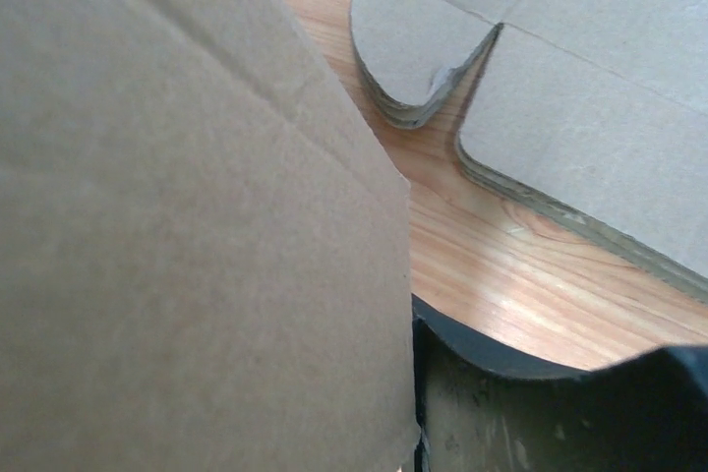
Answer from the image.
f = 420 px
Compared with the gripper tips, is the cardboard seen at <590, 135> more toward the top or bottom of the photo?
top
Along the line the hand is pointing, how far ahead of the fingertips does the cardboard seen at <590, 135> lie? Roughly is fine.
4 cm
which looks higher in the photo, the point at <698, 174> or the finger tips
the point at <698, 174>
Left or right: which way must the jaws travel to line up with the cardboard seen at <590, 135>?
right
